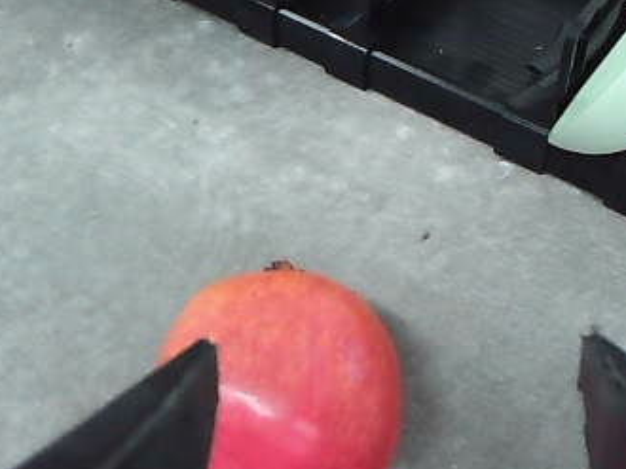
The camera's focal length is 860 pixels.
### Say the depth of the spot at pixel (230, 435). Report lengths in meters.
approx. 0.242 meters

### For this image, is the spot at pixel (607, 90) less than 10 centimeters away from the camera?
no

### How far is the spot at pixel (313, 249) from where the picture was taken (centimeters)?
approx. 35.0 centimeters

